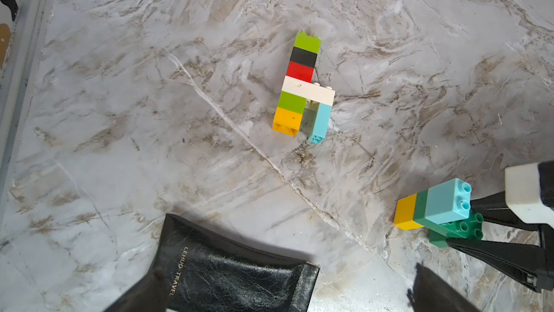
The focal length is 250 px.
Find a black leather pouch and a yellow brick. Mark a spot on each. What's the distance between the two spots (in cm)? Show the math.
Black leather pouch: pixel (242, 287), depth ~ 26.7 cm
Yellow brick: pixel (287, 119), depth ~ 29.6 cm
Offset in the image plane ~ 17.7 cm
Depth offset = 29.6 - 26.7 = 2.9 cm
Straight-line distance = sqrt(offset in the image plane**2 + depth offset**2) = sqrt(17.7**2 + 2.9**2) = 17.9 cm
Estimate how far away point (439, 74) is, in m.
0.368
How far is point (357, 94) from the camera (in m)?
0.348
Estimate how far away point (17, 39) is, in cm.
34.3
